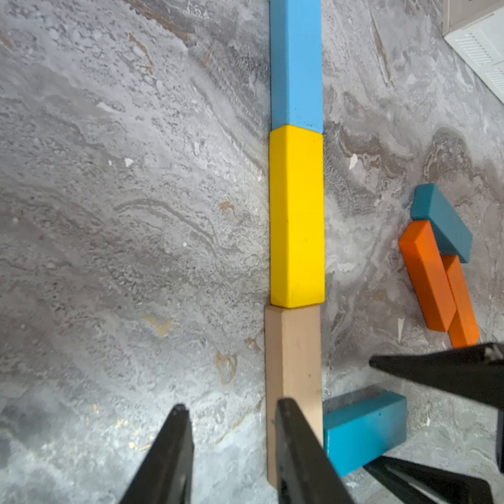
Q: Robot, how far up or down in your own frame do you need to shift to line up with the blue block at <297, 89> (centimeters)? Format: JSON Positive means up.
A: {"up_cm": 7.5}
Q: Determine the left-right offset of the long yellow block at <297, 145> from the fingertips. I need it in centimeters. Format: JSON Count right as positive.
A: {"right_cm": 3.3}
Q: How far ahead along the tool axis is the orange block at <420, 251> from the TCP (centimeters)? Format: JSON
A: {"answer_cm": 15.0}
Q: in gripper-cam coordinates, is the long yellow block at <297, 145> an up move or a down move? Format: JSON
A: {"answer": "up"}
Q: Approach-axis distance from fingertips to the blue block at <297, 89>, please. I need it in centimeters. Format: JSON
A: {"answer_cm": 12.1}
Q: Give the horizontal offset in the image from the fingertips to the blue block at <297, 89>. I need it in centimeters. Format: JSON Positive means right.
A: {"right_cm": 3.3}
